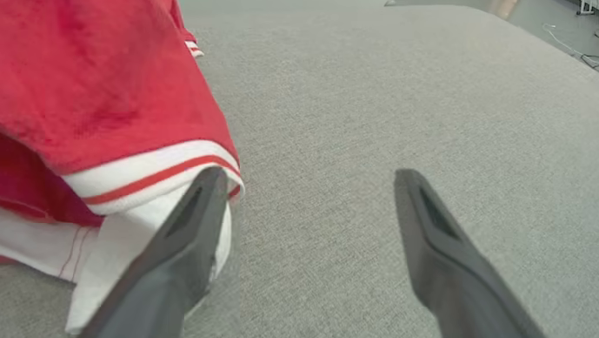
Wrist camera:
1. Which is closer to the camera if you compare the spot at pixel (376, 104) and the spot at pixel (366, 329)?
the spot at pixel (366, 329)
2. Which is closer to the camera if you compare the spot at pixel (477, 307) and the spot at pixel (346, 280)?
the spot at pixel (477, 307)
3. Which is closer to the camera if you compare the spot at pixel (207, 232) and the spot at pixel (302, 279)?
the spot at pixel (207, 232)
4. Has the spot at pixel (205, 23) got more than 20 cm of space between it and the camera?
yes
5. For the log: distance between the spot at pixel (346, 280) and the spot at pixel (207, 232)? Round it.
around 16 cm
